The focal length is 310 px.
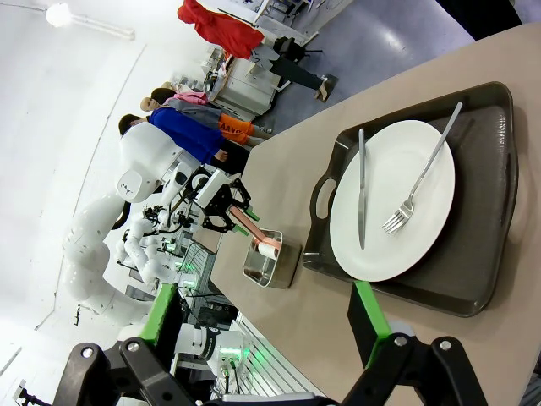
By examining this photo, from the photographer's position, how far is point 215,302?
226.5cm

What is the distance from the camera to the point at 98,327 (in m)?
4.010

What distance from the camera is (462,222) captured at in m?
0.328

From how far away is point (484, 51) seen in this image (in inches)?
13.61

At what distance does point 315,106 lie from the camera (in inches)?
117.24

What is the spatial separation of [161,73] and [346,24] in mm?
2973

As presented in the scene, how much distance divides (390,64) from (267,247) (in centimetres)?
202.3

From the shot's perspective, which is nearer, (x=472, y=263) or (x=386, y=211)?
(x=472, y=263)

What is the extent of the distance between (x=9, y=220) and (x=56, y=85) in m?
2.238

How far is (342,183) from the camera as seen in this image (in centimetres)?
56.1

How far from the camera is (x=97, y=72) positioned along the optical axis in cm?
397.5

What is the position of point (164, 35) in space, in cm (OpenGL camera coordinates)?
(-176.0, 284.4, -428.9)

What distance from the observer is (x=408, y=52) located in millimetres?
1880

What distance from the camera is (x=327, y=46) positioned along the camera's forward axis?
328.7 cm

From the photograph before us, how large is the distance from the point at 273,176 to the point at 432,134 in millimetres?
621

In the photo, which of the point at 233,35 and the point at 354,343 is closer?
the point at 354,343

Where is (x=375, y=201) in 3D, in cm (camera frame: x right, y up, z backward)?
(16.9, 1.0, -47.9)

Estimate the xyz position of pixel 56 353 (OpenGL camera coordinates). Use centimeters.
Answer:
(-318.9, -216.0, -337.8)

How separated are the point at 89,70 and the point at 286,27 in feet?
10.179

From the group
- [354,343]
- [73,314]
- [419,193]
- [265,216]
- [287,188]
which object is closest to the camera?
[419,193]

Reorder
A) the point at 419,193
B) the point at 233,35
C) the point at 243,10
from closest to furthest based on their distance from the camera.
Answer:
1. the point at 419,193
2. the point at 233,35
3. the point at 243,10

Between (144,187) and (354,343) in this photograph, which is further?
(144,187)

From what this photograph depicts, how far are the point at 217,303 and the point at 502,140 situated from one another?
2268 mm
